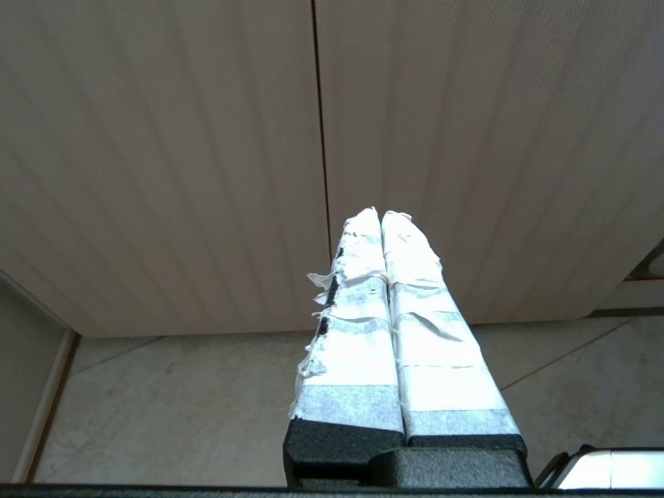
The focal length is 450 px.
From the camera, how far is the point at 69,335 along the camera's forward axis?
31.58 inches

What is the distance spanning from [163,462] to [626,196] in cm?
74.0

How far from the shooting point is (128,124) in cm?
39.4

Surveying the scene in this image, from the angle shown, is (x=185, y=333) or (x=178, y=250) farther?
(x=185, y=333)

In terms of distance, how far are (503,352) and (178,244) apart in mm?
574

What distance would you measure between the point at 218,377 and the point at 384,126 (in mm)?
557

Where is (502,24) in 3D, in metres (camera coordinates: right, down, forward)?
(0.124, -0.163, 0.324)

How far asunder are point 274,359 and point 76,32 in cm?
59.0

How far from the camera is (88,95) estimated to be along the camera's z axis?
0.370 meters

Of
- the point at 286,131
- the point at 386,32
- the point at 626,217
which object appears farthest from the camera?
the point at 626,217

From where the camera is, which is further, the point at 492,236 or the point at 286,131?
the point at 492,236

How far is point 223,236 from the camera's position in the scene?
53.4 cm

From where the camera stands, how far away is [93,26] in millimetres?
323

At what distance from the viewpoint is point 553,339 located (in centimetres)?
79.2

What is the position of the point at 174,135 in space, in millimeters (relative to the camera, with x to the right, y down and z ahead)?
(-140, -101, 405)

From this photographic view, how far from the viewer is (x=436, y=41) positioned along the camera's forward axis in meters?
0.335

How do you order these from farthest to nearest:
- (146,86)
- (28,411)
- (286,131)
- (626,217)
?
(28,411) → (626,217) → (286,131) → (146,86)

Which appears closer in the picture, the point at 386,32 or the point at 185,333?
the point at 386,32

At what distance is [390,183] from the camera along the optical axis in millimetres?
462

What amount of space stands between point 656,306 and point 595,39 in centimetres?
67.7

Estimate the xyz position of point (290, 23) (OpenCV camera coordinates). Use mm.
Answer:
(-30, -160, 322)

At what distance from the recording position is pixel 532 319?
0.753m

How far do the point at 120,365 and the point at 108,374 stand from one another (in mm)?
24
